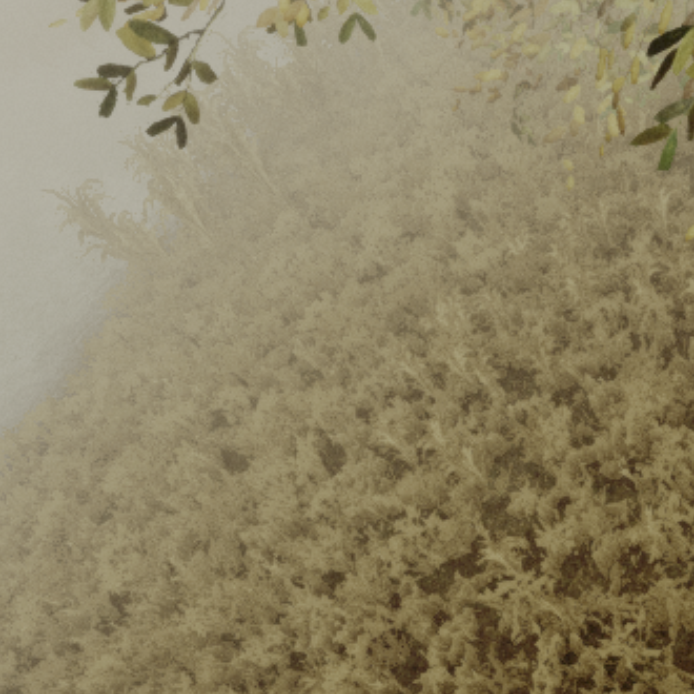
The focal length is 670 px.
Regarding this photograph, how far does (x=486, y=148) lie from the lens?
10.3 meters

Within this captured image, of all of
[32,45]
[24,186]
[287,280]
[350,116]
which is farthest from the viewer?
[32,45]

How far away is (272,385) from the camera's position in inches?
379

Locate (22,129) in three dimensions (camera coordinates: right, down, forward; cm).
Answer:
(-1224, -822, 3053)

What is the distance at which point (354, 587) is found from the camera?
233 inches

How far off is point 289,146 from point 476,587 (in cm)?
1056

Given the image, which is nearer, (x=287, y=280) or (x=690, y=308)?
(x=690, y=308)

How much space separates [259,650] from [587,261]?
5.09m

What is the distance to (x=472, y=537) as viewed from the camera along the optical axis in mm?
6228

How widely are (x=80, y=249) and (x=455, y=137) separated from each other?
10519 mm

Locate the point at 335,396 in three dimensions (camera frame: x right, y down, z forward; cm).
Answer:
(-8, 61, 798)

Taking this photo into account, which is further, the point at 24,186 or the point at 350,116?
the point at 24,186

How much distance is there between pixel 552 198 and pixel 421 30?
311 inches

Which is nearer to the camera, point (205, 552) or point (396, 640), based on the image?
point (396, 640)

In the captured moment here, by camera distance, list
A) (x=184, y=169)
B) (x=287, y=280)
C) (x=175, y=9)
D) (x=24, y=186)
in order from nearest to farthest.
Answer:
(x=287, y=280), (x=184, y=169), (x=24, y=186), (x=175, y=9)

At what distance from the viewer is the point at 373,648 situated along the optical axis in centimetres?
554

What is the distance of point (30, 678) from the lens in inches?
296

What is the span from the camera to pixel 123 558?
842 cm

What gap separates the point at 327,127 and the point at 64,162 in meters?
13.2

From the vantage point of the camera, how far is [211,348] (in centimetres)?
1056

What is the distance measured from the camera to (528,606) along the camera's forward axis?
17.1ft

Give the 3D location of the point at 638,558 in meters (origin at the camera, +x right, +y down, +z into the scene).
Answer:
(2.30, 1.67, 4.84)

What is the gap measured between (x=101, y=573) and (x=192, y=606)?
143 cm
